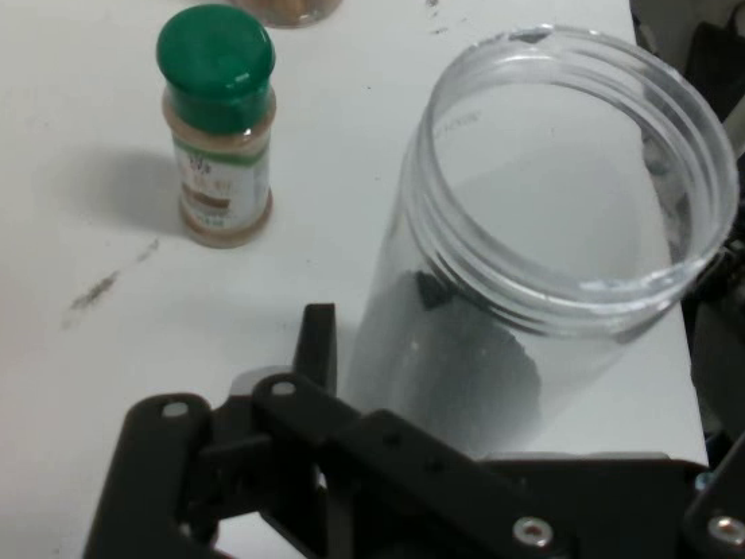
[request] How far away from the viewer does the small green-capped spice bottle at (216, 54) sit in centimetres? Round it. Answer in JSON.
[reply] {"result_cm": 25}
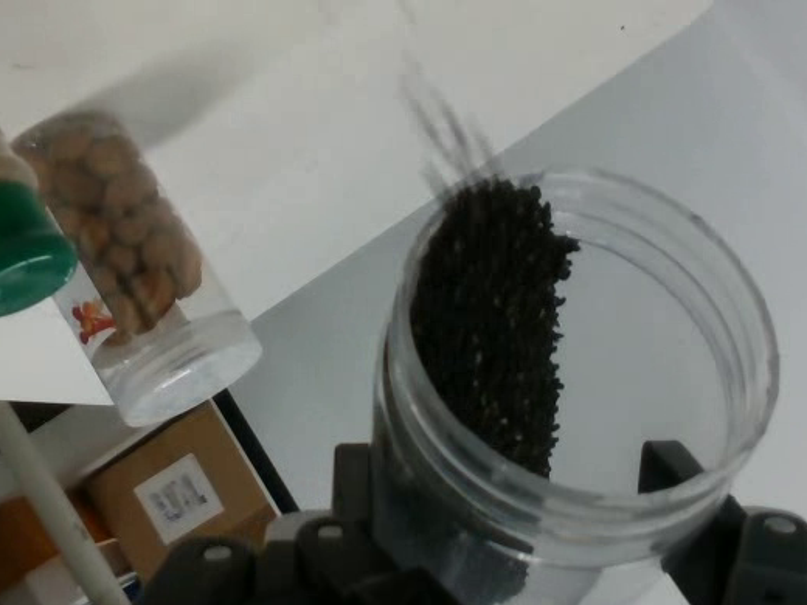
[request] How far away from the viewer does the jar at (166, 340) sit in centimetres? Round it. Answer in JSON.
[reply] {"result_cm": 37}
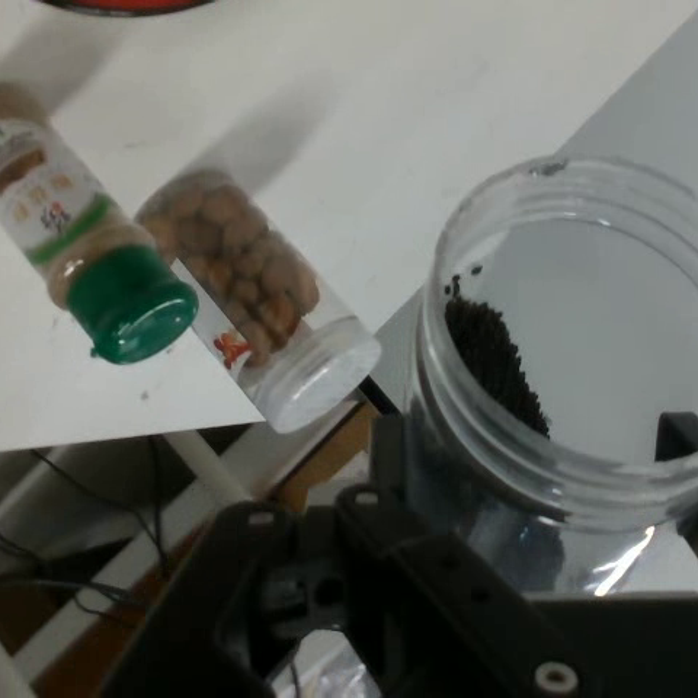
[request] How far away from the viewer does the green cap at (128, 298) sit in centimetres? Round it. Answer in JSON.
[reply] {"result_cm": 27}
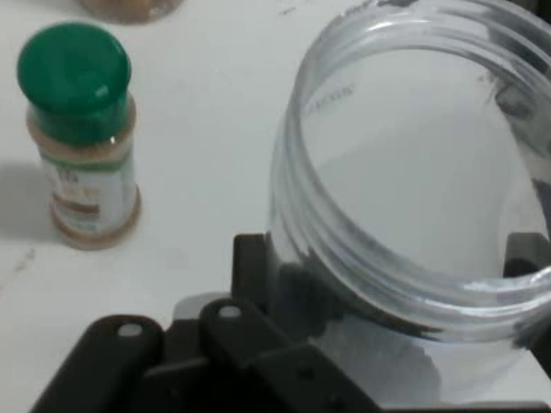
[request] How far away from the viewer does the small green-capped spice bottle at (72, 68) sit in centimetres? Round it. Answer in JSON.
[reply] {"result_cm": 27}
